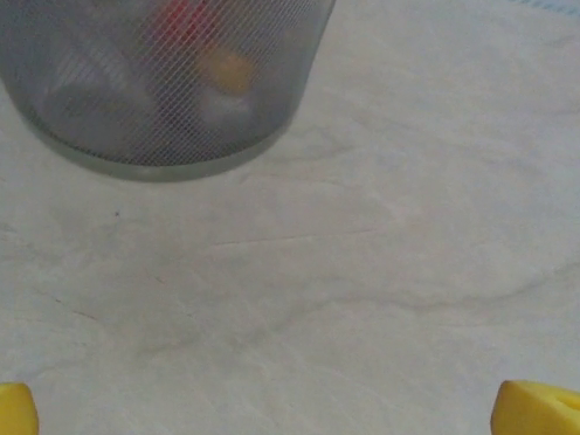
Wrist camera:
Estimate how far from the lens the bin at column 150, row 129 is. The bin at column 150, row 129 sits about 244 mm away.
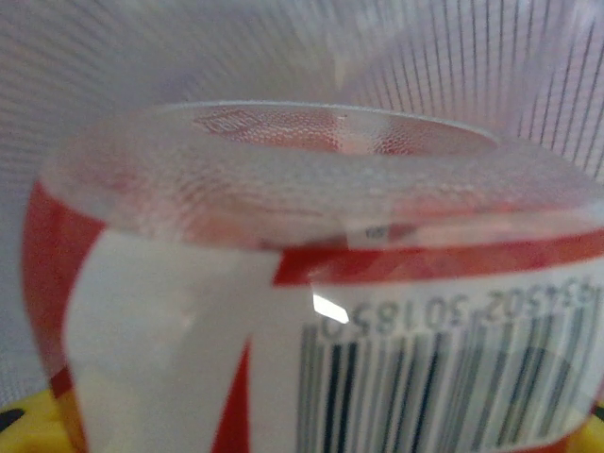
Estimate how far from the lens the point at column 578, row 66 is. The point at column 578, row 66 sits about 188 mm away.
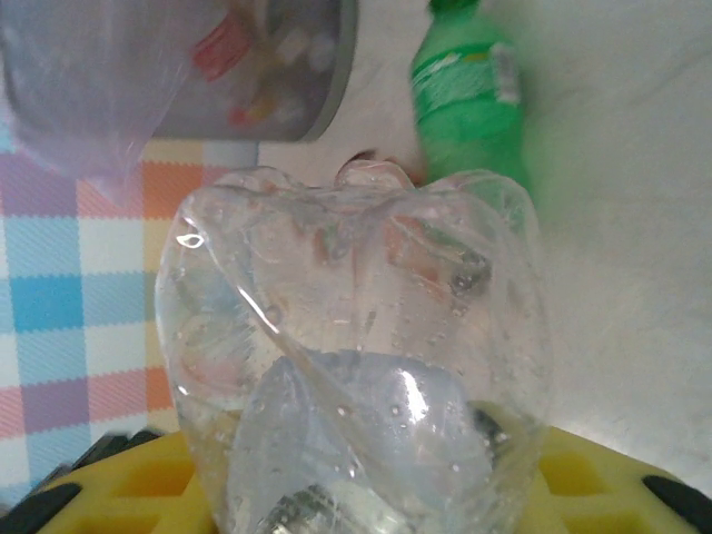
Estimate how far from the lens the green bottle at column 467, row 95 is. The green bottle at column 467, row 95 sits about 229 mm away.
